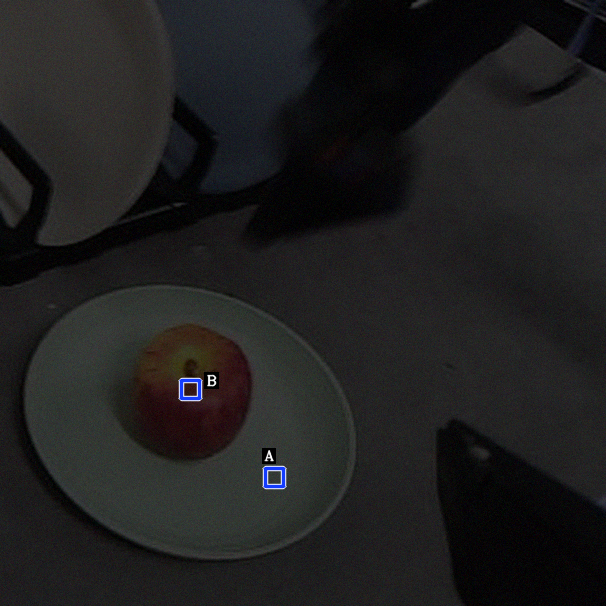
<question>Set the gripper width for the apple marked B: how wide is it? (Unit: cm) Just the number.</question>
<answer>6.7</answer>
